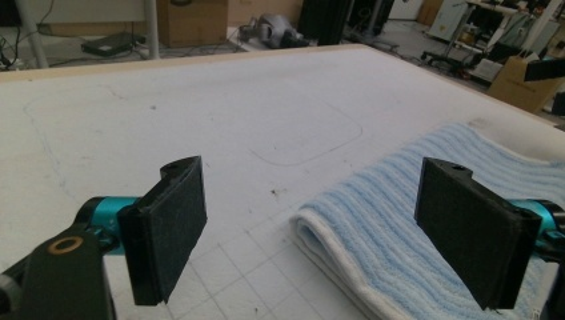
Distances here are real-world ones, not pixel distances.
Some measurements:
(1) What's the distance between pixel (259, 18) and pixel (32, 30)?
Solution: Roughly 1.708 metres.
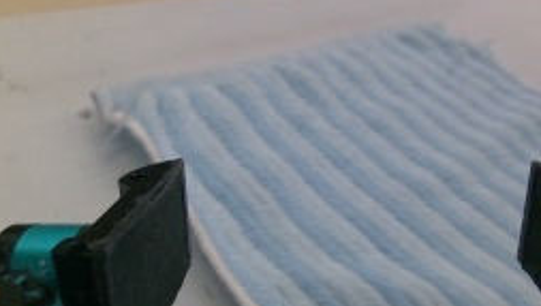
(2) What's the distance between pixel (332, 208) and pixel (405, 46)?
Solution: Roughly 0.174 metres.
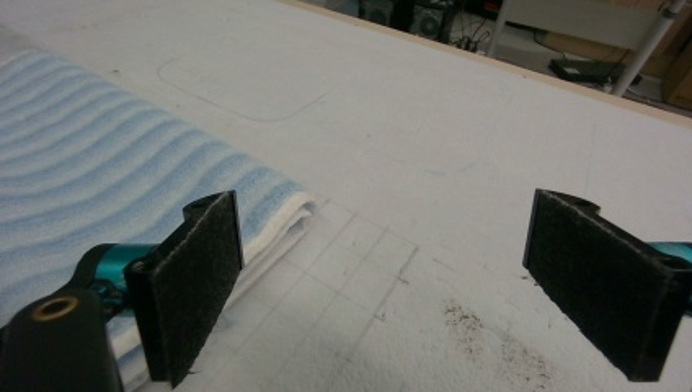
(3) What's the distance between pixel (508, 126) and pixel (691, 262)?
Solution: Roughly 0.238 metres.
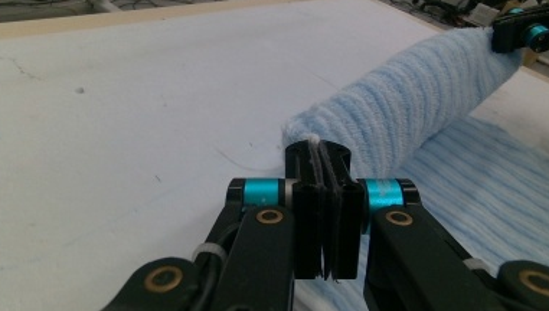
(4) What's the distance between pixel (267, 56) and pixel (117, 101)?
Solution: Roughly 0.154 metres.
